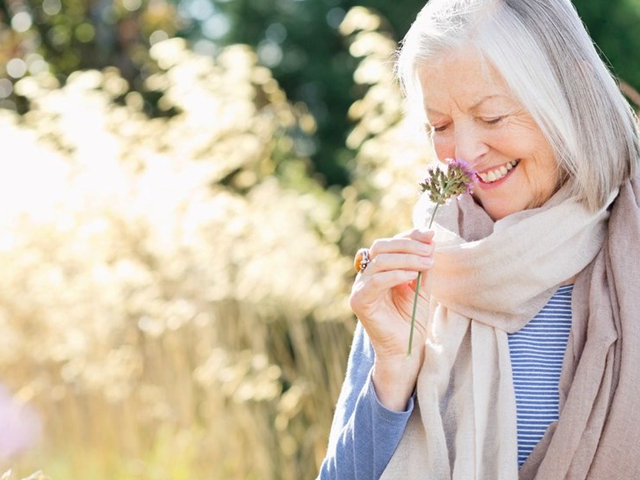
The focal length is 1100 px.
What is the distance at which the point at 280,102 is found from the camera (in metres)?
4.66

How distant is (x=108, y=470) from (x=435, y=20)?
10.1ft

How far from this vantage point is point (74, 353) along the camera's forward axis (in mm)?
4094

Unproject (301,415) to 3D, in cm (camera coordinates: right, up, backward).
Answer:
(-7, -71, -443)

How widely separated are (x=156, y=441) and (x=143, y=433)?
0.34ft

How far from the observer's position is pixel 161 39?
11.2 m

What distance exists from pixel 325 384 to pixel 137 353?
0.84 m

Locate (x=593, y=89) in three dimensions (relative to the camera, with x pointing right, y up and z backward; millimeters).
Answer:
(444, 244, -1766)

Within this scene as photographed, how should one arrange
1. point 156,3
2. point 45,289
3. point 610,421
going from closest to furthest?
point 610,421
point 45,289
point 156,3

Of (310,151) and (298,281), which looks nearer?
(298,281)

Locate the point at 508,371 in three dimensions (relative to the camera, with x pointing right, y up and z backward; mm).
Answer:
(300, -208, -1732)

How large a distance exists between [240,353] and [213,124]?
3.16ft

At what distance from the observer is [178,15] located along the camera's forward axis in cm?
1352

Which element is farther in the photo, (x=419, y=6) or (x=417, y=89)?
(x=419, y=6)

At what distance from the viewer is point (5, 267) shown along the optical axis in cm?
408

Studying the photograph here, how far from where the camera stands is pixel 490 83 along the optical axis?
173 centimetres

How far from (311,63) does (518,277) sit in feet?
44.0

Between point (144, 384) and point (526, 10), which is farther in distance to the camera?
point (144, 384)

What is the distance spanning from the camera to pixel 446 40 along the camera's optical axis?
1.76 m

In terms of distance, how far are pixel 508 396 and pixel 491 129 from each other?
0.43 metres

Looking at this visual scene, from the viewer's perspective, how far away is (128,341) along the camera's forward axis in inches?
176

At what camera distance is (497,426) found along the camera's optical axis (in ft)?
5.60

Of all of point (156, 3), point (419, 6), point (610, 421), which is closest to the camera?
point (610, 421)
